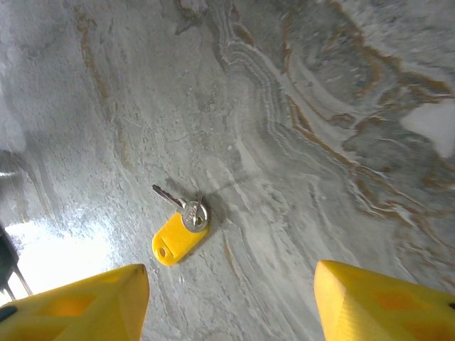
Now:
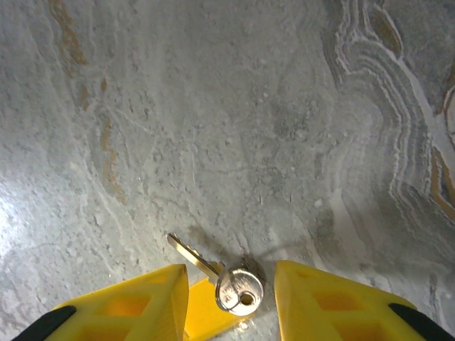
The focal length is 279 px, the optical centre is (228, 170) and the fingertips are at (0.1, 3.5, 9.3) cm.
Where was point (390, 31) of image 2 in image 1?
[246, 33]
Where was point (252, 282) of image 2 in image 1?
[200, 208]
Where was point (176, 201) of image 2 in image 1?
[157, 164]
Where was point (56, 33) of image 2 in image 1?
[94, 84]
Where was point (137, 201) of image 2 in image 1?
[138, 169]
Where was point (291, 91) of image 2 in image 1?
[202, 83]
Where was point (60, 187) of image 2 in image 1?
[102, 169]
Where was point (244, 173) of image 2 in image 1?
[188, 138]
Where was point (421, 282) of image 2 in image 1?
[304, 190]
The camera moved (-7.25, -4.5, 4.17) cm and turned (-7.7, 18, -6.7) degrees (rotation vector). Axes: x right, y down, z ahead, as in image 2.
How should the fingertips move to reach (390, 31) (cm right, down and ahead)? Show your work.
Same point in image 1: (246, 33)
Lens distortion: small
Corrected for the turn = (246, 33) rotated by (7.7, -18, 6.7) degrees = (175, -23)
Disparity in x = 175 - 390 = -215 px
Pixels from centre = 175 - 228 = -53 px
Depth = (focal length * move right - pixels from centre * move ahead) / disparity = (279 * (-7.25) - (-53) * 4.17) / (-215) = (-2022.75 - (-221.01)) / (-215) = -1801.74 / (-215) = 8.4 cm
Right of the camera = (x - centre x) * depth / focal length = (390 - 228) * 8.4 / 279 = 4.9 cm
Down from the camera = (y - centre y) * depth / focal length = (31 - 170) * 8.4 / 279 = -4.2 cm
From the fingertips = (right, down, depth) - fingertips = (4.9, -4.2, 8.4) - (0.1, 3.5, 9.3) = (4.8, -7.7, -0.9) cm
Between the fingers? no
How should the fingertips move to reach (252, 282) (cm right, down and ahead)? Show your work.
Same point in image 1: (200, 208)
Lens distortion: small
Corrected for the turn = (200, 208) rotated by (7.7, -18, 6.7) degrees = (104, 162)
Disparity in x = 104 - 252 = -148 px
Pixels from centre = 104 - 228 = -124 px
Depth = (focal length * move right - pixels from centre * move ahead) / disparity = (279 * (-7.25) - (-124) * 4.17) / (-148) = (-2022.75 - (-517.08)) / (-148) = -1505.67 / (-148) = 10.2 cm
Right of the camera = (x - centre x) * depth / focal length = (252 - 228) * 10.2 / 279 = 0.9 cm
Down from the camera = (y - centre y) * depth / focal length = (282 - 170) * 10.2 / 279 = 4.1 cm
From the fingertips = (right, down, depth) - fingertips = (0.9, 4.1, 10.2) - (0.1, 3.5, 9.3) = (0.8, 0.6, 0.9) cm
Between the fingers? yes
